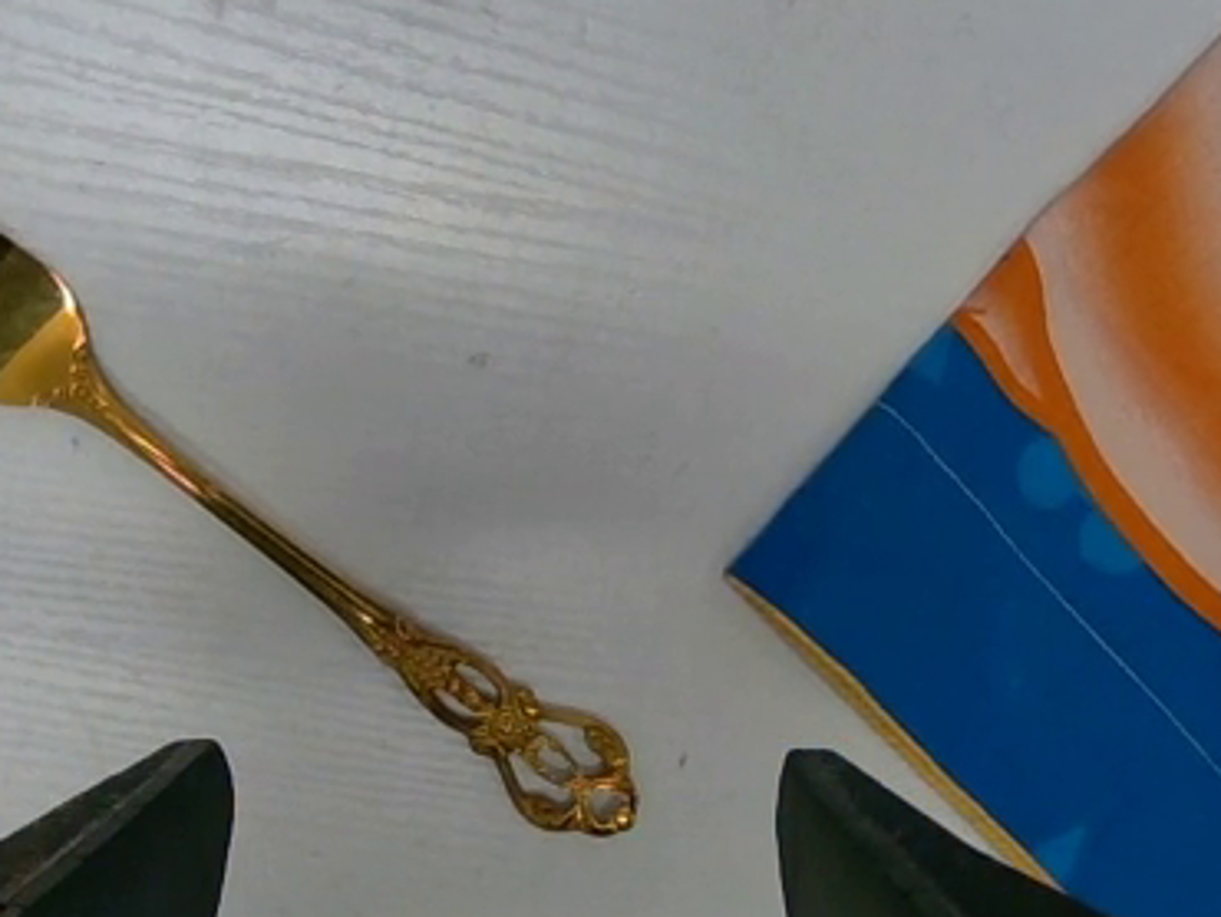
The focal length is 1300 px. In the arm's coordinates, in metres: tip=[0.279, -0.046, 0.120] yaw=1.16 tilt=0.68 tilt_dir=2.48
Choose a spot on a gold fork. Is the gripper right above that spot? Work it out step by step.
Gold fork: at (272, 542)
Spot straight below the gripper: (417, 591)
Error right in the picture ≈ -0.026 m
Error up in the picture ≈ 0.010 m
Picture right, in the arm's axes = (cos(yaw), sin(yaw)) = (cos(1.16), sin(1.16)) = (0.399, 0.917)
Picture up, in the arm's axes = (-sin(yaw), cos(yaw)) = (-0.917, 0.399)
Move = error right * picture right + error up * picture up = -0.026 * (0.399, 0.917) + 0.010 * (-0.917, 0.399) = (-0.020, -0.020) m
Target = tip + move = (0.279, -0.046) + (-0.020, -0.020) = (0.259, -0.066) m
Distance to move = sqrt((-0.020)^2 + (-0.020)^2) = 0.028 m
Lined up (within 0.02 m)? 0.028 >= 0.02, so no
